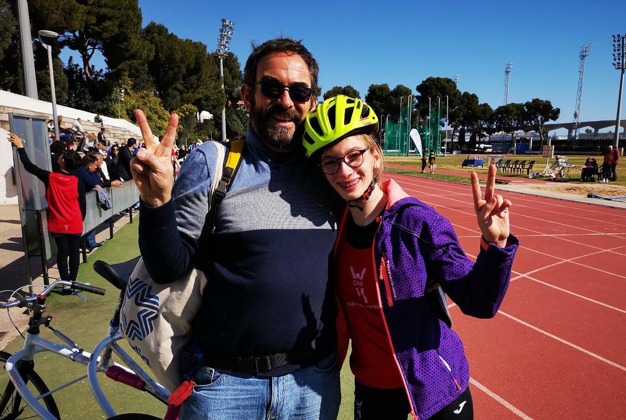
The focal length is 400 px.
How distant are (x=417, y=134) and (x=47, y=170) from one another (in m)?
22.3

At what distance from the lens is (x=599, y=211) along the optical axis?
1356 cm

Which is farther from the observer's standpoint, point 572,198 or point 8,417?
point 572,198

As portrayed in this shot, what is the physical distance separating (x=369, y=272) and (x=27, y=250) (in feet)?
17.6

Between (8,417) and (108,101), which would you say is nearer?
(8,417)

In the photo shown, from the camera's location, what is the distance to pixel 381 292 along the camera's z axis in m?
1.64

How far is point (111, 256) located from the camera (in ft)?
23.9

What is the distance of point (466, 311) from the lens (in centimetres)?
150

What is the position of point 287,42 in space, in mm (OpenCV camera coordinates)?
(-119, -771, 1849)

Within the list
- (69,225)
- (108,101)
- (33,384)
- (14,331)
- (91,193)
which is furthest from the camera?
(108,101)

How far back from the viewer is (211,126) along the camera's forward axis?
173 feet

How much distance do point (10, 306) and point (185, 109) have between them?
4036 cm

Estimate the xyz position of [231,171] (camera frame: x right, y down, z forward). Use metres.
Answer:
(-0.31, -0.15, 1.54)

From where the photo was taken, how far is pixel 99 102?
3089 cm

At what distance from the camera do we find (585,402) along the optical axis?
11.7ft

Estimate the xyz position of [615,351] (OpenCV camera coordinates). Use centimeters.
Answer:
(337, 157, 446)

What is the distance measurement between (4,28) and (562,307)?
30808 mm

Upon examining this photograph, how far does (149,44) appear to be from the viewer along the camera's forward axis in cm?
3547

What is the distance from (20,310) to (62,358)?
139cm

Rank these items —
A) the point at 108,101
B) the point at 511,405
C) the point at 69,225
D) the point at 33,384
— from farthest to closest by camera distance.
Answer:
1. the point at 108,101
2. the point at 69,225
3. the point at 511,405
4. the point at 33,384

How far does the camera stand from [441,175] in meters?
25.9

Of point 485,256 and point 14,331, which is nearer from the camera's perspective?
point 485,256

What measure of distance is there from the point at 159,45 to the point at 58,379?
131ft
